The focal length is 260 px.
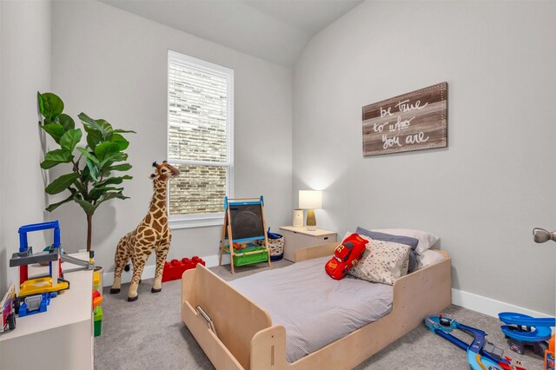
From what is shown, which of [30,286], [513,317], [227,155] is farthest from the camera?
[227,155]

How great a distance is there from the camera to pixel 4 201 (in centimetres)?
115

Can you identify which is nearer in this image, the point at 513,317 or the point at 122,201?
the point at 513,317

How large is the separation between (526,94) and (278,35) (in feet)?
9.67

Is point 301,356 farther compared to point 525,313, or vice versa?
point 525,313

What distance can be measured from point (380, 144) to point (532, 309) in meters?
1.86

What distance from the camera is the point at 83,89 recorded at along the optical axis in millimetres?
2719

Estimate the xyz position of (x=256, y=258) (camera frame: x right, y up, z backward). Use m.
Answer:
(-0.27, -0.94, -3.35)

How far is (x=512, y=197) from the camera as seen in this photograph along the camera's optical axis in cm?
206

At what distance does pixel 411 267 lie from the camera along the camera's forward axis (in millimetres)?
2131

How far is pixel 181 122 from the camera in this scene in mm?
3330

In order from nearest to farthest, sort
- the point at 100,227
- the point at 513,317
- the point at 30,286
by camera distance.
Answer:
the point at 30,286 < the point at 513,317 < the point at 100,227

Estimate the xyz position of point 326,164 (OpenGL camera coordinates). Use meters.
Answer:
(0.67, 0.29, -3.65)

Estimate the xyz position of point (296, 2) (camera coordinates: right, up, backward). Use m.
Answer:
(0.23, 2.27, -3.23)

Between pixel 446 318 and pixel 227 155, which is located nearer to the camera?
pixel 446 318

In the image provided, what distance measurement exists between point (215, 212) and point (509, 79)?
10.9 feet

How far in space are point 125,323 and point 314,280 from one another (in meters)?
1.49

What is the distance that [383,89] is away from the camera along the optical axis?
2.93 meters

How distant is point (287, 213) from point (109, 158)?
263 centimetres

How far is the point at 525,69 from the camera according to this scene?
2.01 metres

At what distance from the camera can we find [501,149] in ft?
6.97

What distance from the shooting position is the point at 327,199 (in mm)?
3617

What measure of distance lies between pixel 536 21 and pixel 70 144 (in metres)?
3.70
